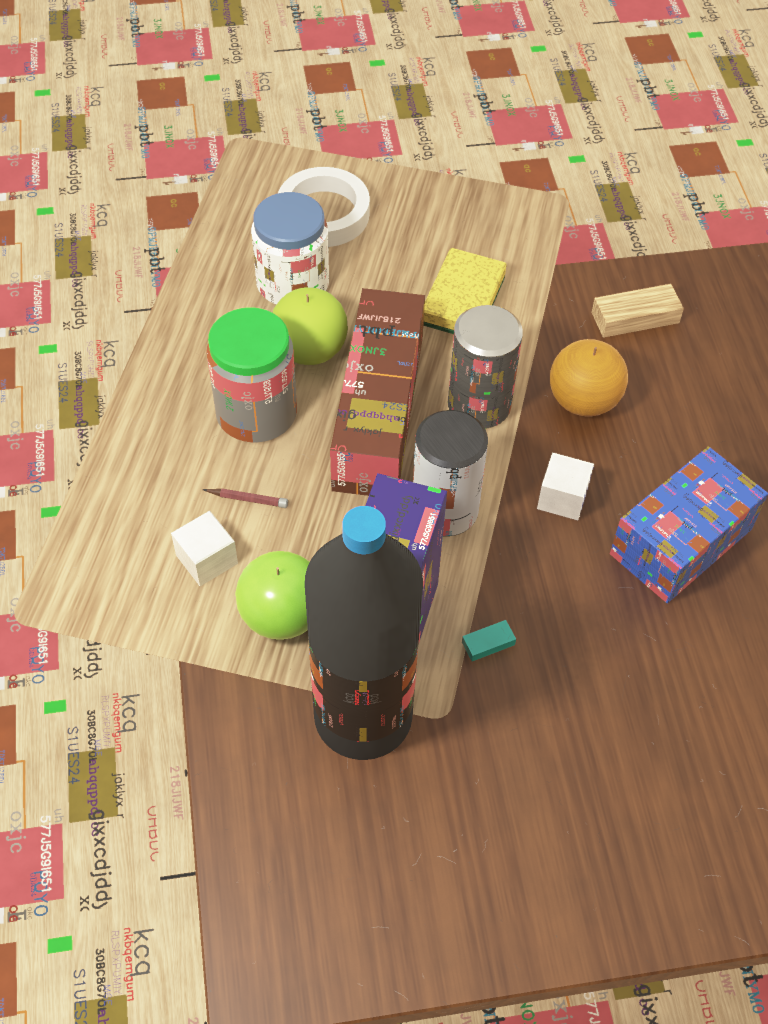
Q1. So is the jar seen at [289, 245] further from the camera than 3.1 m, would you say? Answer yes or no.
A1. no

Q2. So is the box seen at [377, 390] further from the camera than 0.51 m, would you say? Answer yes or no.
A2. yes

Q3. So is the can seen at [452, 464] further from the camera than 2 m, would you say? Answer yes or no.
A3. no

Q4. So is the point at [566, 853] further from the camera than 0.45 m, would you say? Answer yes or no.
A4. yes

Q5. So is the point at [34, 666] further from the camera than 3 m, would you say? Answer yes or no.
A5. no

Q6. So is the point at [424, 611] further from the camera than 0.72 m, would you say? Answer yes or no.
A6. yes

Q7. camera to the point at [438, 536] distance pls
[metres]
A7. approx. 1.12 m

